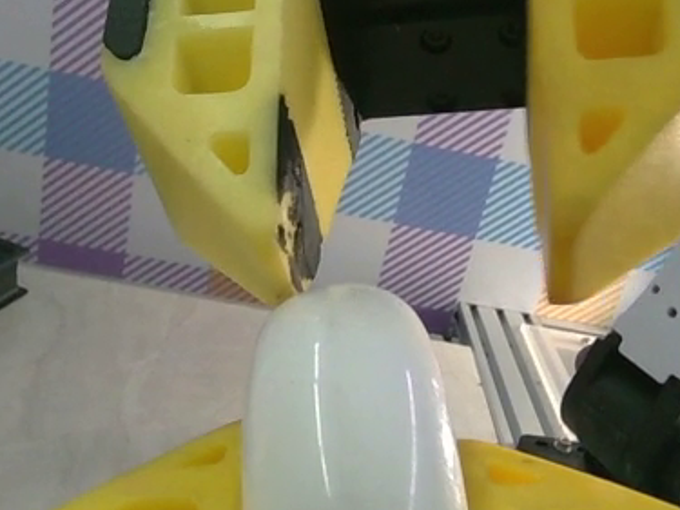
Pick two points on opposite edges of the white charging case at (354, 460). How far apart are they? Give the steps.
Real size: about 1.9 cm
Edges: (243, 460), (459, 460)
Apparent size = 459 - 243 = 216 px
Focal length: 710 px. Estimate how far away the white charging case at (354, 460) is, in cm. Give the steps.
Depth = focal length * real size / apparent size = 710 * 1.9 / 216 = 6.2 cm
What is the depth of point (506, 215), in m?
0.734
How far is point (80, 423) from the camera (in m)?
0.482
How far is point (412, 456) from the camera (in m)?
0.060
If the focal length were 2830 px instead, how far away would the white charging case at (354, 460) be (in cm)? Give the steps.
Depth = focal length * real size / apparent size = 2830 * 1.9 / 216 = 24.9 cm
